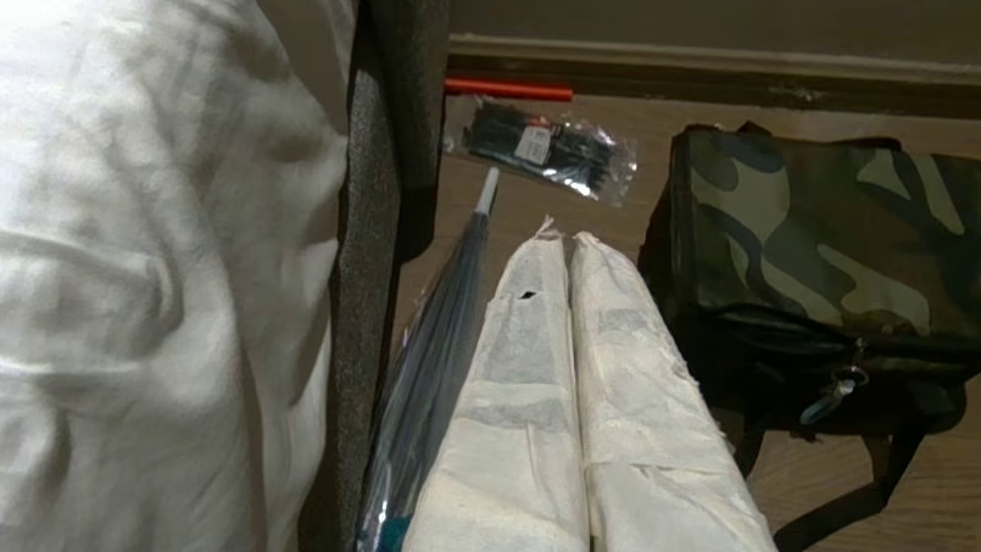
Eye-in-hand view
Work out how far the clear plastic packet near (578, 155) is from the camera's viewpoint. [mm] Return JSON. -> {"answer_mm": 942}
